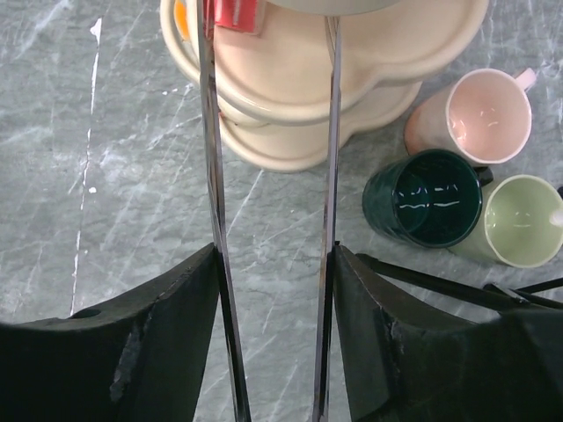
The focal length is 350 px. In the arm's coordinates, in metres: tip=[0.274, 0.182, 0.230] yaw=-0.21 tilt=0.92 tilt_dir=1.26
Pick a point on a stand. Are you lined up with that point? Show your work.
Stand: at (353, 62)
Going straight down, the gripper lands at: (260, 234)
Gap right in the image ≈ 0.061 m
Gap up in the image ≈ 0.123 m
Image right, in the arm's axes = (cos(yaw), sin(yaw)) = (cos(-0.21), sin(-0.21)) = (0.978, -0.208)
Image up, in the arm's axes = (-sin(yaw), cos(yaw)) = (0.208, 0.978)
Move = gap right · image right + gap up · image up = 0.061 · (0.978, -0.208) + 0.123 · (0.208, 0.978) = (0.085, 0.108) m
New position = tip + move = (0.274, 0.182) + (0.085, 0.108) = (0.359, 0.290) m
Length of the move = √(0.085² + 0.108²) = 0.137 m
Lined up (within 0.02 m)? 0.137 ≥ 0.02, so no
